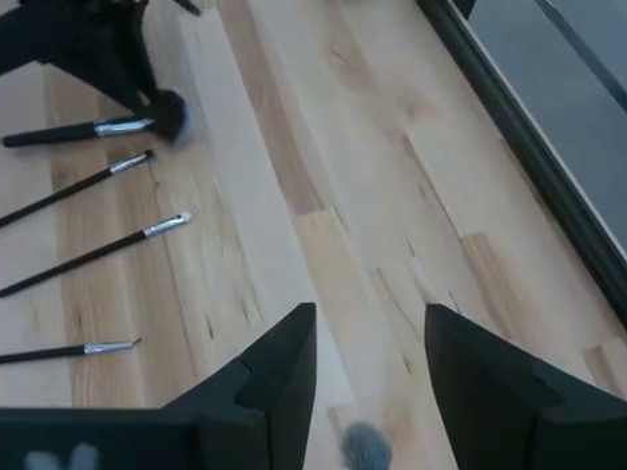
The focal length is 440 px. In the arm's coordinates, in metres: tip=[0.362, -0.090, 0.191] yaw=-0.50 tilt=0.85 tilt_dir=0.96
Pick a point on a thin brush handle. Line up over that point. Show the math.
Thin brush handle: at (75, 350)
Where the gripper would land: (307, 412)
Error right in the image ≈ -0.155 m
Error up in the image ≈ 0.035 m
Image right, in the arm's axes = (cos(yaw), sin(yaw)) = (cos(-0.50), sin(-0.50)) = (0.878, -0.479)
Image up, in the arm's axes = (-sin(yaw), cos(yaw)) = (0.479, 0.878)
Move = error right × image right + error up × image up = -0.155 × (0.878, -0.479) + 0.035 × (0.479, 0.878) = (-0.119, 0.105) m
Target = tip + move = (0.362, -0.090) + (-0.119, 0.105) = (0.243, 0.015) m
Distance to move = √((-0.119)² + 0.105²) = 0.159 m
Lined up before the move (within 0.02 m)? 0.159 ≥ 0.02, so no
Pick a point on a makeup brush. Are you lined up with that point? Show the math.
Makeup brush: at (166, 121)
Where the gripper would land: (307, 412)
Error right in the image ≈ -0.125 m
Error up in the image ≈ 0.222 m
Image right, in the arm's axes = (cos(yaw), sin(yaw)) = (cos(-0.50), sin(-0.50)) = (0.878, -0.479)
Image up, in the arm's axes = (-sin(yaw), cos(yaw)) = (0.479, 0.878)
Move = error right × image right + error up × image up = -0.125 × (0.878, -0.479) + 0.222 × (0.479, 0.878) = (-0.003, 0.255) m
Target = tip + move = (0.362, -0.090) + (-0.003, 0.255) = (0.359, 0.165) m
Distance to move = √((-0.003)² + 0.255²) = 0.255 m
Lined up (within 0.02 m)? 0.255 ≥ 0.02, so no
